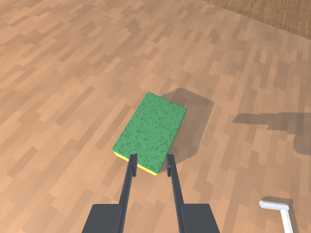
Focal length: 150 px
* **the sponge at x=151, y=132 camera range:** 6.9 inches
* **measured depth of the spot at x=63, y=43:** 10.4 inches
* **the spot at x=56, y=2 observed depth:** 12.4 inches
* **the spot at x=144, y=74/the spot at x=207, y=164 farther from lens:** the spot at x=144, y=74
